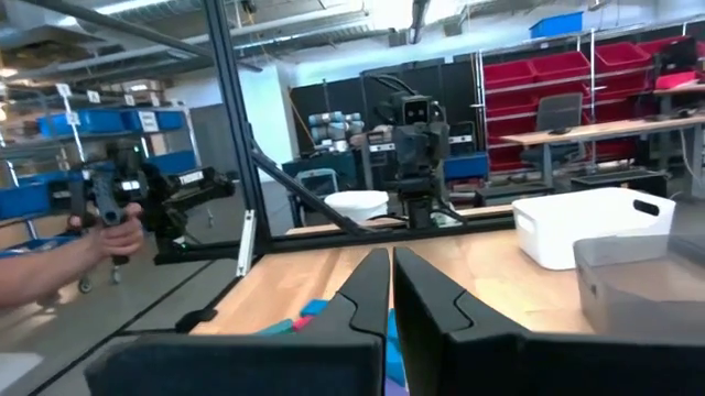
Query: Is the distance from the camera to the spot at pixel [127, 248] smaller than the distance from the camera to the spot at pixel [118, 51]?
1) No
2) Yes
Result: 2
Query: As seen in the photo, which lies farther from the camera: the spot at pixel [31, 191] or the spot at pixel [669, 87]?
1) the spot at pixel [31, 191]
2) the spot at pixel [669, 87]
Result: 2
Query: Any idea how far the spot at pixel [118, 51] is from the spot at pixel [17, 88]?
1) 0.15 m
2) 1.54 m
3) 0.32 m
4) 0.70 m
Result: 2
Query: What's the depth to the spot at pixel [539, 129]?
1) 11.72 m
2) 6.37 m
3) 3.46 m
Result: 3
